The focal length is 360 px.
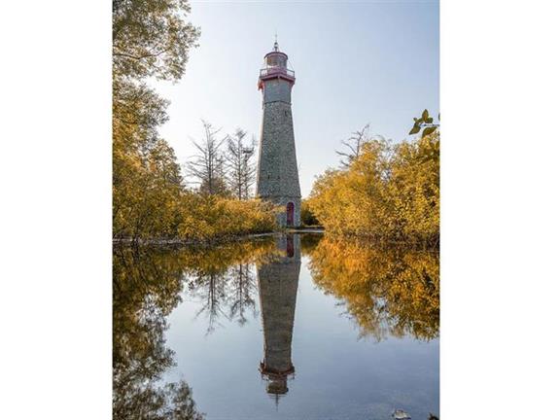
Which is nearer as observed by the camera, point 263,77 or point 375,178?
point 375,178

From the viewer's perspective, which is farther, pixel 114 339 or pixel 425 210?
pixel 425 210

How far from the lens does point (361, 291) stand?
4084 millimetres

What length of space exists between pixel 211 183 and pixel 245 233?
3128mm

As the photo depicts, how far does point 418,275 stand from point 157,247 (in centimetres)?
659

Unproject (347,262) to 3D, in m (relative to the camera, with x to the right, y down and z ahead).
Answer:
(1.24, 0.95, 6.58)

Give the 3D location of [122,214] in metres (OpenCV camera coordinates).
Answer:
(-3.50, 0.10, 7.91)

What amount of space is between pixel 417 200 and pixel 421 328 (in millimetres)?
5764

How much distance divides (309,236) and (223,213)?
4.70 meters

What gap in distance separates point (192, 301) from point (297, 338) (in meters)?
1.55

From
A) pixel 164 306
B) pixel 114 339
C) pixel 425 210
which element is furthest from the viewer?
pixel 425 210

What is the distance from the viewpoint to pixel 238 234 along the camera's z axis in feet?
41.6

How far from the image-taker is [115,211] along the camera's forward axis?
728cm

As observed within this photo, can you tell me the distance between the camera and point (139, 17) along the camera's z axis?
17.4 ft

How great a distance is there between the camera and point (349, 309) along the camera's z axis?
132 inches

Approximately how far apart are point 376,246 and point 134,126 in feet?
21.3

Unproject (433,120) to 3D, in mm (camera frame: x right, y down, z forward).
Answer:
(573, -336, 1349)

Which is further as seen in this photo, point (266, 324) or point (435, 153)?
point (266, 324)

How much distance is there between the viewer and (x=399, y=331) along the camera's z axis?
2.72 metres

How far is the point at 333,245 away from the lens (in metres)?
10.3

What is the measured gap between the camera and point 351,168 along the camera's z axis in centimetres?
1073

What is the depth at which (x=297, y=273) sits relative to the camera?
532 centimetres

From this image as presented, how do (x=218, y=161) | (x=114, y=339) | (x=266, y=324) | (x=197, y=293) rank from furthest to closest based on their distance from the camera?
(x=218, y=161) → (x=197, y=293) → (x=266, y=324) → (x=114, y=339)
